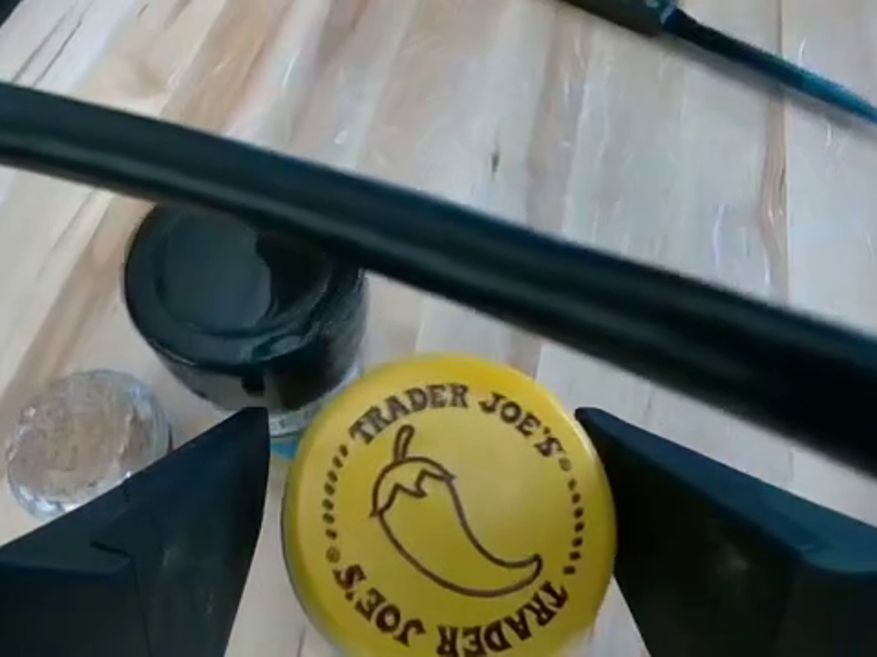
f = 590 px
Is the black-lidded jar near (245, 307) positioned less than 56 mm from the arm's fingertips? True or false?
true

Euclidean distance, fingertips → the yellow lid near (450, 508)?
27 mm

